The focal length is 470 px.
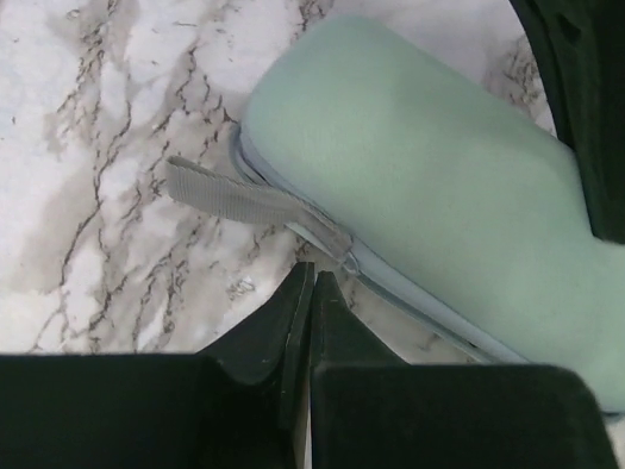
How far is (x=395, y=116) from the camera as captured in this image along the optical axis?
14.6 cm

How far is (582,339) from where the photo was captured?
0.484 feet

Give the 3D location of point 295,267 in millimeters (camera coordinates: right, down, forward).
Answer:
(-5, 10, 144)

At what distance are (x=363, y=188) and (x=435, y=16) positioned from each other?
0.149 m

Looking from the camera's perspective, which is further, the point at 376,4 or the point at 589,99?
the point at 376,4

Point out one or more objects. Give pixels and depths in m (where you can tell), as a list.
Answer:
- table [67, 112]: 0.209 m
- grey strap [216, 187]

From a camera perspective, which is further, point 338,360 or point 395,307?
point 395,307

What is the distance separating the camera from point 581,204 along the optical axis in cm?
15.0

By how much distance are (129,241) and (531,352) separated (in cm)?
15.9

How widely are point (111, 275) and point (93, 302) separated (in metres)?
0.012

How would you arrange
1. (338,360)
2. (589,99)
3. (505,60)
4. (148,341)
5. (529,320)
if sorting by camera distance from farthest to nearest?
1. (505,60)
2. (148,341)
3. (529,320)
4. (589,99)
5. (338,360)

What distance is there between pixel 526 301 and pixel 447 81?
77mm

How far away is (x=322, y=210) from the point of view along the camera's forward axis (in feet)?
0.513

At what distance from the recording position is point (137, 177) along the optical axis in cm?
20.3

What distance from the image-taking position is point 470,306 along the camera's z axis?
5.93 inches

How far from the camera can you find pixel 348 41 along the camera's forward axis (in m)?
0.152

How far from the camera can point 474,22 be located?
245 millimetres

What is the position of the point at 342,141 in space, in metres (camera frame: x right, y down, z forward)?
(0.009, -0.029, 0.146)
